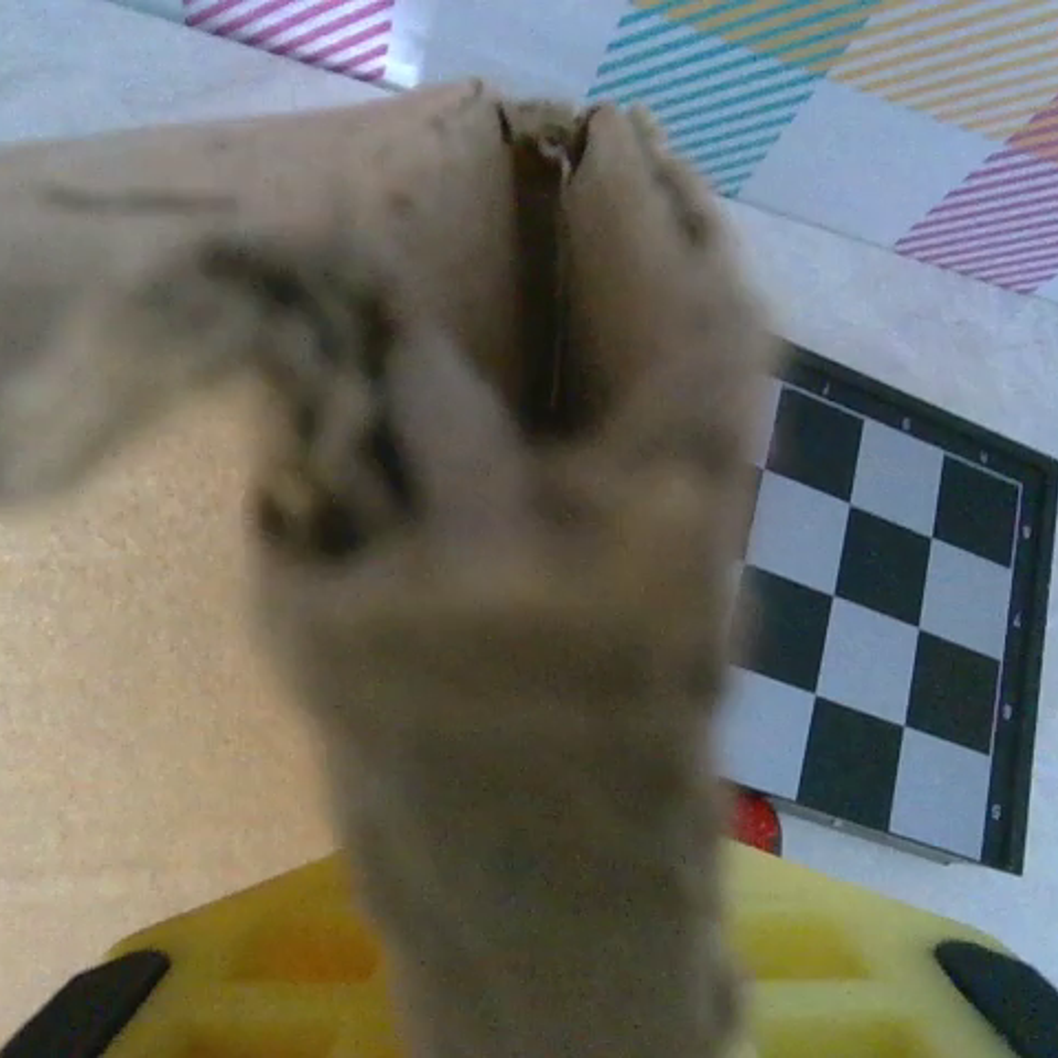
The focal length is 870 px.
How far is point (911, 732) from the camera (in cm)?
33.0
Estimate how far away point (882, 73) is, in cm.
34.9
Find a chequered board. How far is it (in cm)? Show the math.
Location: (893, 578)
Edge pixels: (868, 832), (918, 401)
Size in pixels = sqrt((918 - 868)**2 + (832 - 401)**2) = 434 px
Physical size ~ 18.0 cm
Depth = focal length * physical size / size in pixels = 870 * 18.0 / 434 = 36.1 cm
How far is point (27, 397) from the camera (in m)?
0.195
